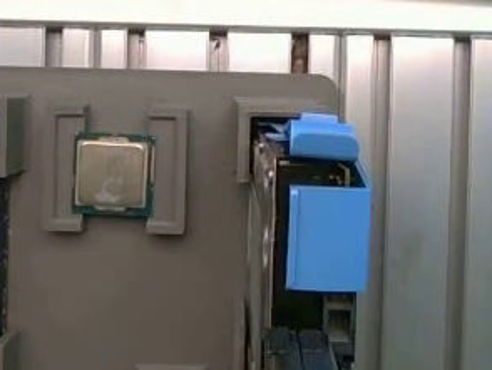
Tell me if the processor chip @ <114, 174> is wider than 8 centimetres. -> No
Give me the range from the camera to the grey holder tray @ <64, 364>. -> 31.6 centimetres
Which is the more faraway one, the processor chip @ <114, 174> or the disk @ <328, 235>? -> The processor chip
